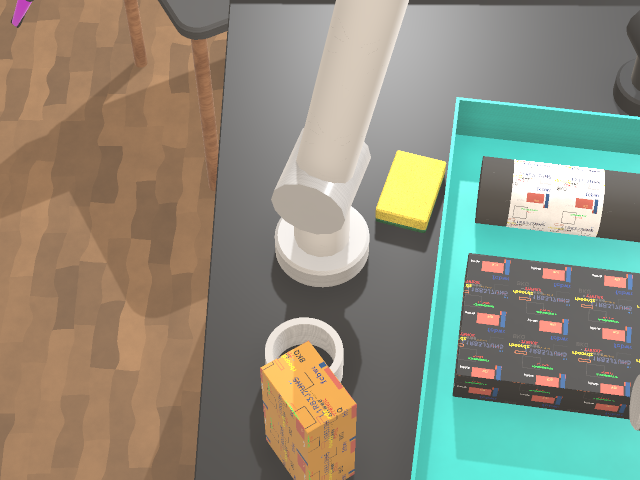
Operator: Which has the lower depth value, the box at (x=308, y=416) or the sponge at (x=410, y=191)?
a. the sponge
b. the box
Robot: b
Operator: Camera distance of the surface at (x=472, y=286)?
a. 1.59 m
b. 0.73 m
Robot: a
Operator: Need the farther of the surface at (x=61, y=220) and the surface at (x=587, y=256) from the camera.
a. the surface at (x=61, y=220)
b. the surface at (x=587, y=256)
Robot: a
